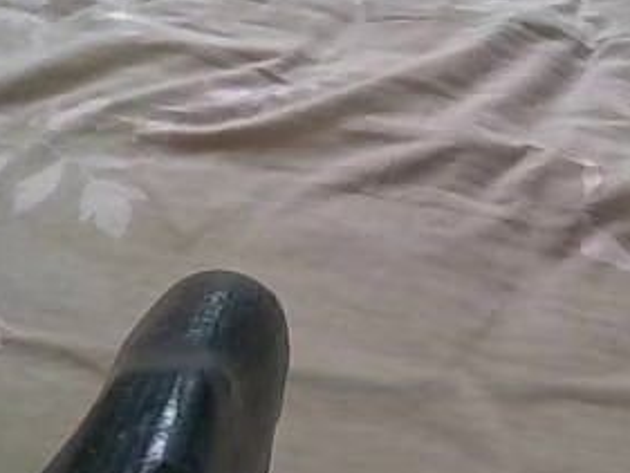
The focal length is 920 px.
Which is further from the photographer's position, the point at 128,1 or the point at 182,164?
the point at 128,1

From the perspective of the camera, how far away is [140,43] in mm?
565

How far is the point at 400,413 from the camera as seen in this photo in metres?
0.391

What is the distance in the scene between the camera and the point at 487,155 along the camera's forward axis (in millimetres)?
481

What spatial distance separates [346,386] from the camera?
1.322 ft

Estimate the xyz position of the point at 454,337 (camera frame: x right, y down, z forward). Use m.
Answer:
(0.064, 0.046, 0.414)

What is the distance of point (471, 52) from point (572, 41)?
6.2 cm

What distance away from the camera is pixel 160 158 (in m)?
0.503

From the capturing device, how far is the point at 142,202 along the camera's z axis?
19.08 inches

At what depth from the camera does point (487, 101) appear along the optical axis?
50.8 centimetres

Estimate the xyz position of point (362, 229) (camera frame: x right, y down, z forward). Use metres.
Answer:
(0.024, -0.003, 0.458)

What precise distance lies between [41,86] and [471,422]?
1.059ft

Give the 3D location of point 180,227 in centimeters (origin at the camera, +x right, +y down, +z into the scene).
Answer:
(-6.7, -0.4, 47.1)

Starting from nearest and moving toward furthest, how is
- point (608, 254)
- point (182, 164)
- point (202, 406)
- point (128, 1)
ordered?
point (202, 406) < point (608, 254) < point (182, 164) < point (128, 1)

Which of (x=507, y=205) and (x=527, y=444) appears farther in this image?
(x=507, y=205)

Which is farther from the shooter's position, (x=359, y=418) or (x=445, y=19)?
(x=445, y=19)

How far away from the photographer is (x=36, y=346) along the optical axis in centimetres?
43.4

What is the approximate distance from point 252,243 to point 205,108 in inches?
4.04

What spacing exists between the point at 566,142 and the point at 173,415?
44.1 cm

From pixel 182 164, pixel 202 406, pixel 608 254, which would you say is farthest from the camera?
pixel 182 164

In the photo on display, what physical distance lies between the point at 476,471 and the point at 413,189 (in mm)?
159

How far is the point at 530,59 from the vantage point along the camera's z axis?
527 mm

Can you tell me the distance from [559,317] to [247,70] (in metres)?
0.240
